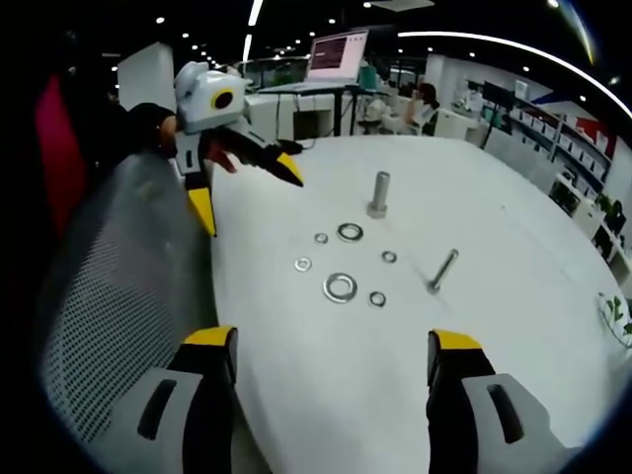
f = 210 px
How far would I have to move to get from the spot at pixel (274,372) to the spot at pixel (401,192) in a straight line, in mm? Around 354mm
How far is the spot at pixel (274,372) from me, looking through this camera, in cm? Around 15.0cm
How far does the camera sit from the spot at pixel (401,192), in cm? Around 36.8cm
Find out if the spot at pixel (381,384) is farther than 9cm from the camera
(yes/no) Yes
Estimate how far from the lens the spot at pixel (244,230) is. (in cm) Around 27.8cm
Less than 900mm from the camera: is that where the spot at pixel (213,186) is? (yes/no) Yes
